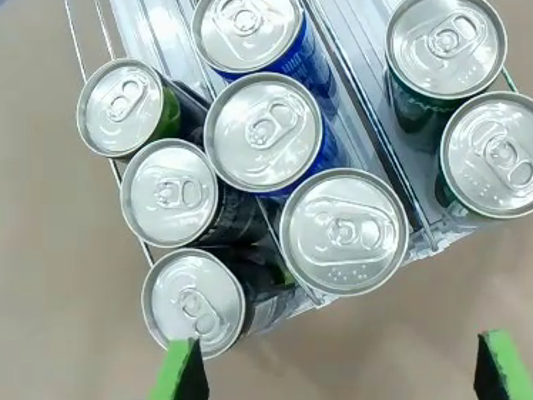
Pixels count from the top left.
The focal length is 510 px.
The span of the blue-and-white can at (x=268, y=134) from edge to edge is 0.051 m.
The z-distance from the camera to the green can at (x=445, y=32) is 0.208 m.
